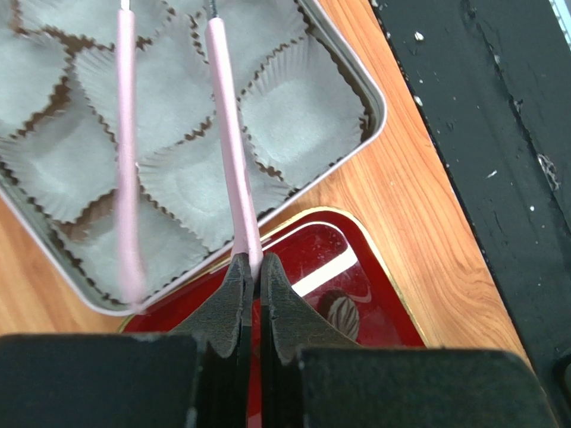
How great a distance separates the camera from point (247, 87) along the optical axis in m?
0.225

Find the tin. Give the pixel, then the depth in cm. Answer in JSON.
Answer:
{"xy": [374, 98], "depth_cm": 21.4}

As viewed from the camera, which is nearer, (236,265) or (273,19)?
(236,265)

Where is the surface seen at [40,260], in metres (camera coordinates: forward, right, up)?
(0.224, -0.149, -0.028)

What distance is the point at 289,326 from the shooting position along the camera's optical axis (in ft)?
0.262

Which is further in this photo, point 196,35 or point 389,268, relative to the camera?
point 389,268

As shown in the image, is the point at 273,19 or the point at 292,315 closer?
the point at 292,315

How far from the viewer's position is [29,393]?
29 millimetres

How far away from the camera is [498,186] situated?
27.4 centimetres

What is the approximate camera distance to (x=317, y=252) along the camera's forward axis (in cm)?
24.8

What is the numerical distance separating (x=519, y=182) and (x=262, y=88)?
7.44 inches

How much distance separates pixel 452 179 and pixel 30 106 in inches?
10.52

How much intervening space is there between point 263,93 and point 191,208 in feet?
0.265

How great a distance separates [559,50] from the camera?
27.8 centimetres

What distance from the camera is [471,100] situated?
0.271 m

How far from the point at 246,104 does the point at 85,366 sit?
0.213m

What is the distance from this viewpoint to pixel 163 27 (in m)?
0.217

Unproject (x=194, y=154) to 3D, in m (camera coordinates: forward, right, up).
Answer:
(0.229, -0.055, 0.035)
